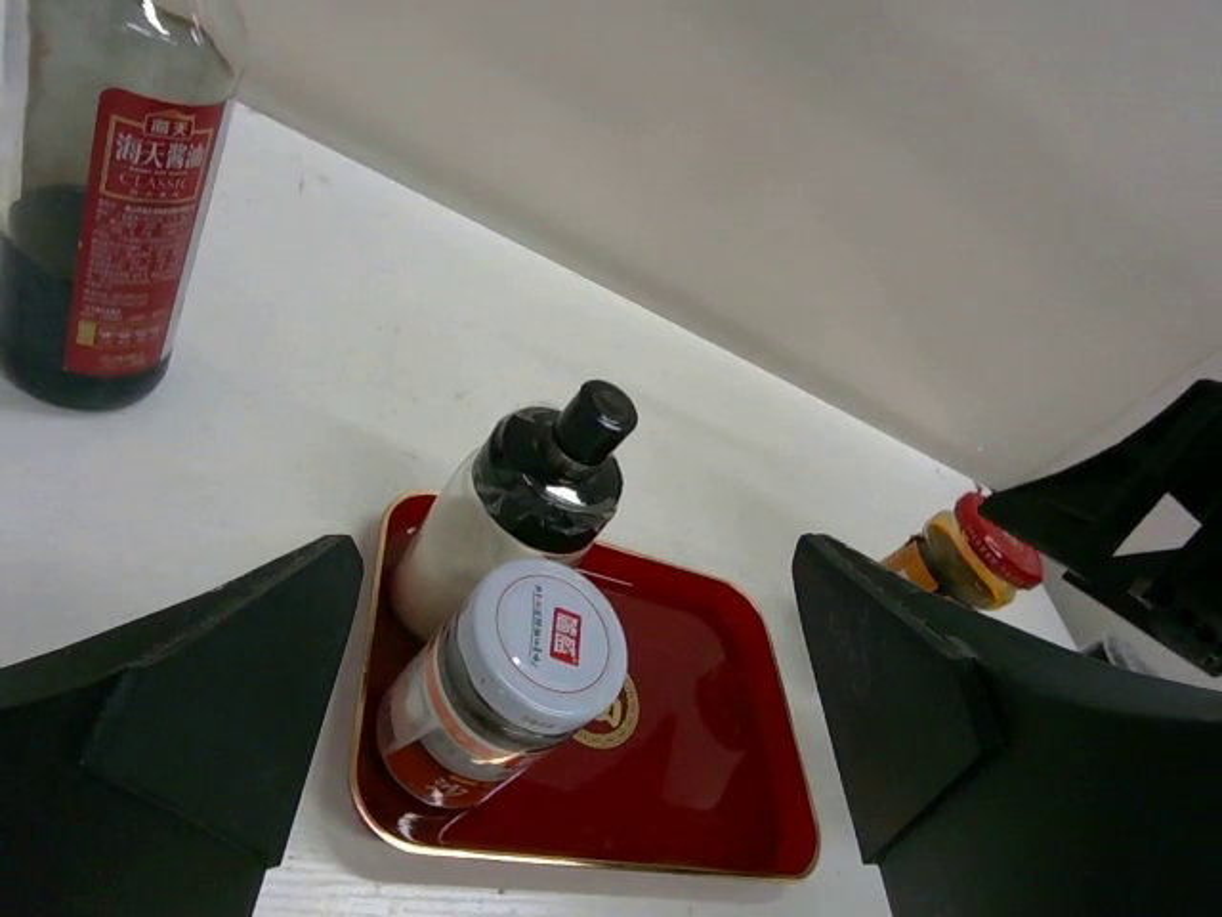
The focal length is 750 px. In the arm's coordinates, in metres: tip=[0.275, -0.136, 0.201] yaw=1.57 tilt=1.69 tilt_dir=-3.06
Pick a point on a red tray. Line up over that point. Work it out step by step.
Red tray: pixel (684, 782)
Going straight down, the gripper lands at: (282, 856)
Offset right in the image ≈ 0.177 m
Offset up in the image ≈ 0.069 m
Image right, in the arm's axes = (cos(yaw), sin(yaw)) = (cos(1.57), sin(1.57)) = (0.001, 1.000)
Image up, in the arm's axes = (-sin(yaw), cos(yaw)) = (-1.000, 0.001)
Move = offset right * image right + offset up * image up = 0.177 * (0.001, 1.000) + 0.069 * (-1.000, 0.001) = (-0.069, 0.177) m
Goal = tip + move = (0.275, -0.136) + (-0.069, 0.177) = (0.206, 0.041) m
Distance to move = sqrt((-0.069)^2 + 0.177^2) = 0.190 m
Lined up already (within 0.02 m)? 0.190 >= 0.02, so no
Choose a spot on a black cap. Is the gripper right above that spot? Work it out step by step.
Black cap: pixel (596, 421)
Going straight down, the gripper lands at: (282, 856)
Offset right in the image ≈ 0.032 m
Offset up in the image ≈ 0.107 m
Image right, in the arm's axes = (cos(yaw), sin(yaw)) = (cos(1.57), sin(1.57)) = (0.001, 1.000)
Image up, in the arm's axes = (-sin(yaw), cos(yaw)) = (-1.000, 0.001)
Move = offset right * image right + offset up * image up = 0.032 * (0.001, 1.000) + 0.107 * (-1.000, 0.001) = (-0.107, 0.032) m
Goal = tip + move = (0.275, -0.136) + (-0.107, 0.032) = (0.168, -0.104) m
Distance to move = sqrt((-0.107)^2 + 0.032^2) = 0.112 m
Lined up (within 0.02 m)? 0.112 >= 0.02, so no
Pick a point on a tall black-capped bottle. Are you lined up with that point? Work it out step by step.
Tall black-capped bottle: pixel (537, 491)
Going straight down, the gripper lands at: (282, 856)
Offset right in the image ≈ 0.028 m
Offset up in the image ≈ 0.096 m
Image right, in the arm's axes = (cos(yaw), sin(yaw)) = (cos(1.57), sin(1.57)) = (0.001, 1.000)
Image up, in the arm's axes = (-sin(yaw), cos(yaw)) = (-1.000, 0.001)
Move = offset right * image right + offset up * image up = 0.028 * (0.001, 1.000) + 0.096 * (-1.000, 0.001) = (-0.096, 0.028) m
Goal = tip + move = (0.275, -0.136) + (-0.096, 0.028) = (0.179, -0.108) m
Distance to move = sqrt((-0.096)^2 + 0.028^2) = 0.100 m
Lined up (within 0.02 m)? 0.100 >= 0.02, so no
